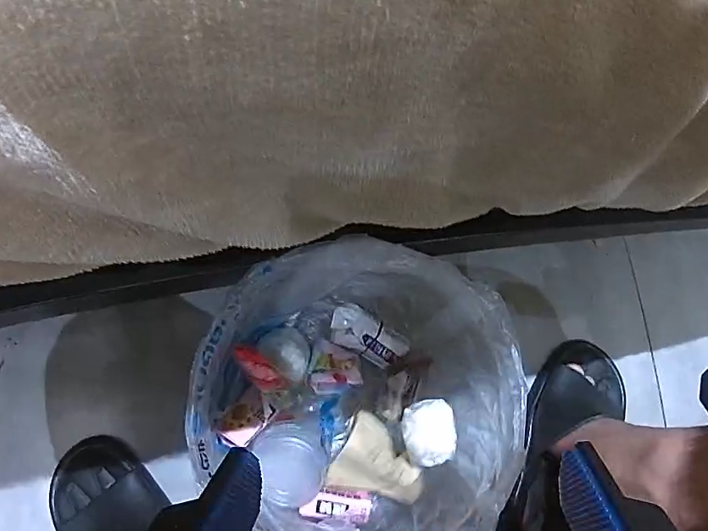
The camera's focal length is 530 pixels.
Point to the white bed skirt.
I don't see a white bed skirt.

Where in the image do you see the white crumpled wad, and how far from the camera (in inches)?
(432,433), 17.8 inches

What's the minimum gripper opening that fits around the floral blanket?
I don't see the floral blanket anywhere in the frame.

